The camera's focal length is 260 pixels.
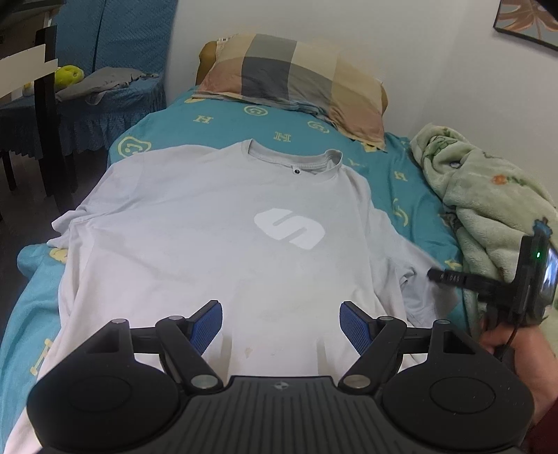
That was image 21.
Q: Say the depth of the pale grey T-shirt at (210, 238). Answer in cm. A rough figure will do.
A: About 31 cm.
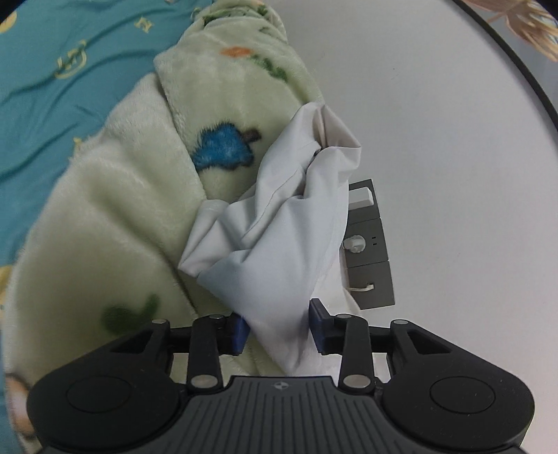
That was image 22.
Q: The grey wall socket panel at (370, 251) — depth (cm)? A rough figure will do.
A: About 55 cm.
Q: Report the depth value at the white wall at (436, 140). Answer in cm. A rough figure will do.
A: About 51 cm.
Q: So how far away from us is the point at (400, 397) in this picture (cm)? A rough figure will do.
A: About 5 cm.
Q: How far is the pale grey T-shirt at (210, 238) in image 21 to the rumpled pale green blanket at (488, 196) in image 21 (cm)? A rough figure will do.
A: About 54 cm.
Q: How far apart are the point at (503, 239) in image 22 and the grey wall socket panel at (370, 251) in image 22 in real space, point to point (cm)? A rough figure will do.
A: About 33 cm.
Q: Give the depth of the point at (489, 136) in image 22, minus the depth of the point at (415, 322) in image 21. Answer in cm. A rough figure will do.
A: 16 cm.
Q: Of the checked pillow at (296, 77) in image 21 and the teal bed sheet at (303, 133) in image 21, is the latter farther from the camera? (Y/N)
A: N.
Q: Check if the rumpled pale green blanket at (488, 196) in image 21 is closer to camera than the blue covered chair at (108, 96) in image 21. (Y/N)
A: Y.
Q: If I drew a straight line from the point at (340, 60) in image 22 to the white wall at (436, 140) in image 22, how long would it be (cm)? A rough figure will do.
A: About 39 cm.
